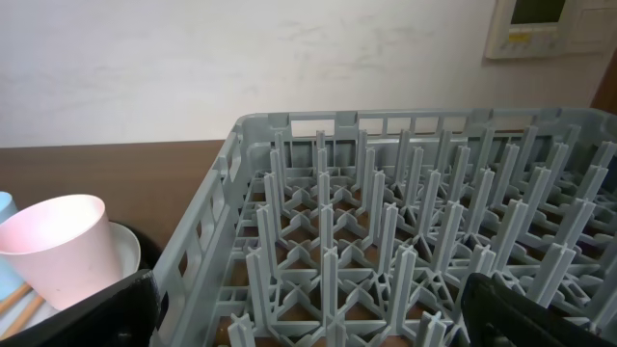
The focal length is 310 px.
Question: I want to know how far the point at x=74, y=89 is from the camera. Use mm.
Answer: The point at x=74, y=89 is at a depth of 573 millimeters.

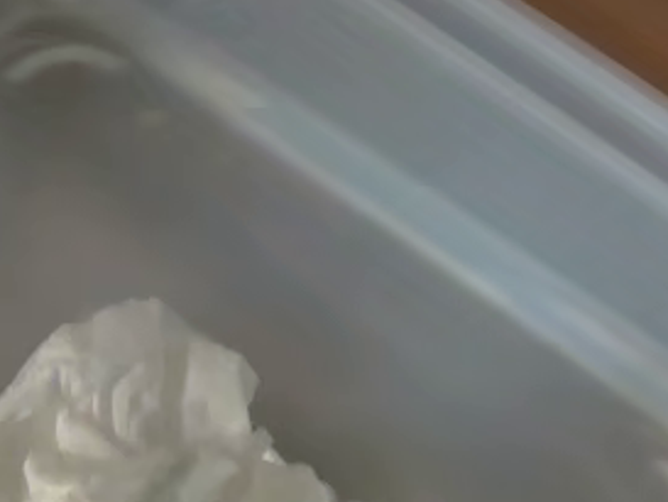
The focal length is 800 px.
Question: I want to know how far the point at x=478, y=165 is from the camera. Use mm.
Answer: The point at x=478, y=165 is at a depth of 232 millimeters.

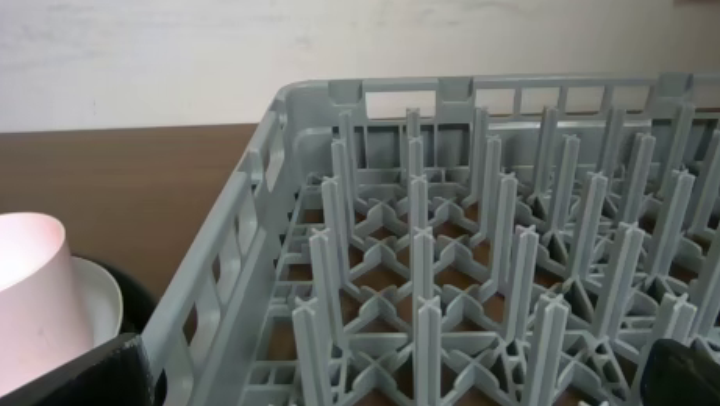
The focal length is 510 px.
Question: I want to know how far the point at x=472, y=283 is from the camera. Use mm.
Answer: The point at x=472, y=283 is at a depth of 349 millimeters.

